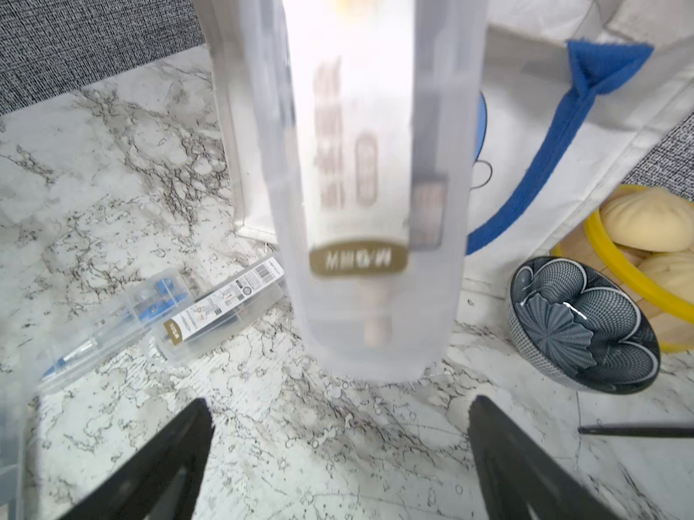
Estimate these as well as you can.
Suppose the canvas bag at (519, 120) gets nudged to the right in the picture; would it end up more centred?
no
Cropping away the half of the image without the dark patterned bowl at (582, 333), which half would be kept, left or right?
right
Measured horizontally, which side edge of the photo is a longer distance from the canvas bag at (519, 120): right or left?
left
